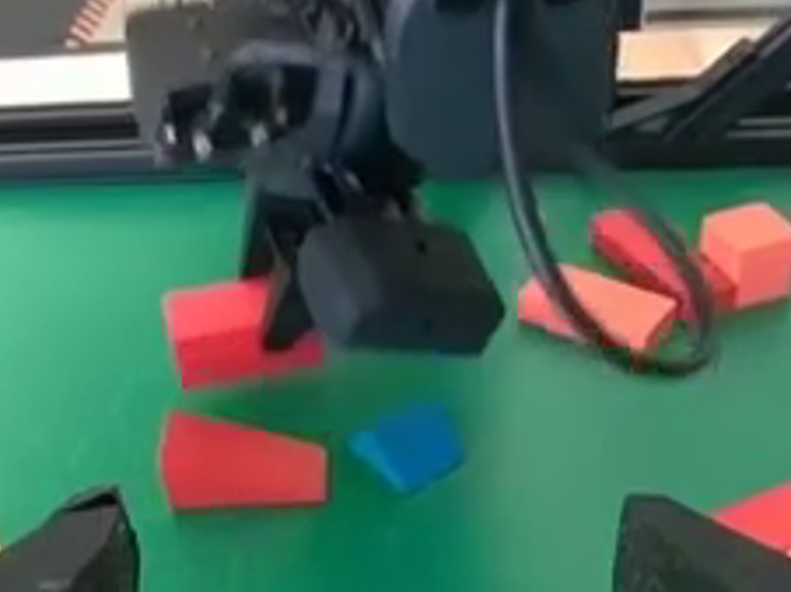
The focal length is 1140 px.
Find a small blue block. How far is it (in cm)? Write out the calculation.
Pixel: (411, 450)
Opposite edges: (372, 468), (454, 427)
Size in pixels = sqrt((454 - 372)^2 + (468 - 427)^2) = 92 px
Actual size ≈ 3.7 cm
Distance from the camera = focal length * actual size / size in pixels = 1140 * 3.7 / 92 = 45.8 cm
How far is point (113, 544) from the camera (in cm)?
9.4
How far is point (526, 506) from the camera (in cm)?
41.6
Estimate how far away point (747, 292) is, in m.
0.487
